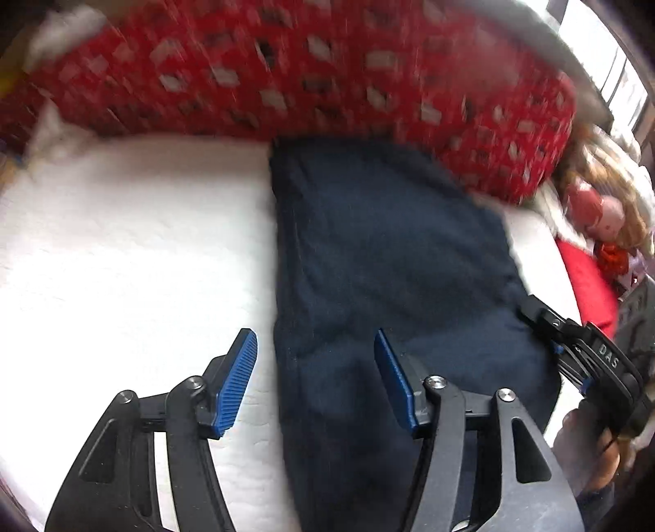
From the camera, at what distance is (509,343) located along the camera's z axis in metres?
0.13

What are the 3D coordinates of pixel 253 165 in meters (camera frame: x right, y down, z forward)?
(-0.079, -0.125, 0.287)

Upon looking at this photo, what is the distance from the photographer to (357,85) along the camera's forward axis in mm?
264

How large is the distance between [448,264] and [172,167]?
31.7 centimetres

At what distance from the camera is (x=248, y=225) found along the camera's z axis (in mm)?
232

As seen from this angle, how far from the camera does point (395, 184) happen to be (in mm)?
187

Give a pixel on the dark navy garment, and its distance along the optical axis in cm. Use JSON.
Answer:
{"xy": [392, 262], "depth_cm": 15.3}

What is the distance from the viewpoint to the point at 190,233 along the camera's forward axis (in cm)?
21.5

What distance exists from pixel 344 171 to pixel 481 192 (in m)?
0.38

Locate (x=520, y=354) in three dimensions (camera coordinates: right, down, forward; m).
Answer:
(0.144, 0.063, 0.127)

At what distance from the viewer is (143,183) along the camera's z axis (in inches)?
9.49

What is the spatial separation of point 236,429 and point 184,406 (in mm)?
108

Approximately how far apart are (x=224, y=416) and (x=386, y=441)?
3.17 inches

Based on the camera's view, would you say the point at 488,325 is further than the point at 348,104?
No

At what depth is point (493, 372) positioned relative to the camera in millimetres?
120

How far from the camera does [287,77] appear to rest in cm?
25.2

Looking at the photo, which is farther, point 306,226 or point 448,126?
point 448,126

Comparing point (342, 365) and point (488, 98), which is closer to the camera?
point (342, 365)

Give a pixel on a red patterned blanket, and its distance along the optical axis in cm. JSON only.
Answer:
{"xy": [327, 73], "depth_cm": 24.9}

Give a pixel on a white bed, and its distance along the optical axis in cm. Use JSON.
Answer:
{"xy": [123, 245], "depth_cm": 19.4}
